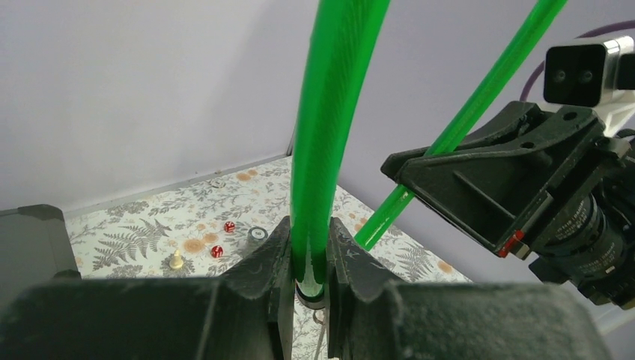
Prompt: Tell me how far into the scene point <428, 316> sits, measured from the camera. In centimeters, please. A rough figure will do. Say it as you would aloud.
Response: Three centimetres.

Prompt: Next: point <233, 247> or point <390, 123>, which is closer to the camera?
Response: Point <233, 247>.

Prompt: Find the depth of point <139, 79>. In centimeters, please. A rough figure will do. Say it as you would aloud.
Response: Sixty centimetres.

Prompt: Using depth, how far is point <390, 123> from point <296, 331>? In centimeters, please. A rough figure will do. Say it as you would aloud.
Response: Fifty-eight centimetres.

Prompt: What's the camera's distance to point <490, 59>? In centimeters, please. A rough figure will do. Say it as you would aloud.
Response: Seventy centimetres.

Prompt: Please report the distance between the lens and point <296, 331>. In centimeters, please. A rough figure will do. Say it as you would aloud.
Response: Fifty-seven centimetres.

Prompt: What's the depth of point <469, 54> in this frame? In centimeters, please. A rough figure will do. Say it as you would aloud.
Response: Seventy-two centimetres.

